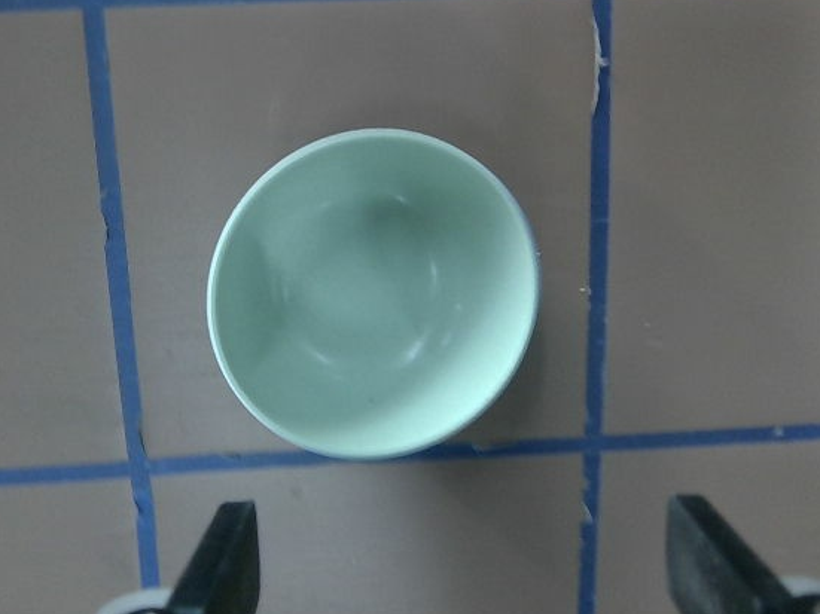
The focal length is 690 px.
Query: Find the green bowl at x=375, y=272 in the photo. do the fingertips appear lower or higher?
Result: lower
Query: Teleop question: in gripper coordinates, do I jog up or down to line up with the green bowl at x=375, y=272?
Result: up
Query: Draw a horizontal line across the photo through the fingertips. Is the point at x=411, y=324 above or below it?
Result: above
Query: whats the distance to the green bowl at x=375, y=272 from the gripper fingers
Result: 19.2 centimeters
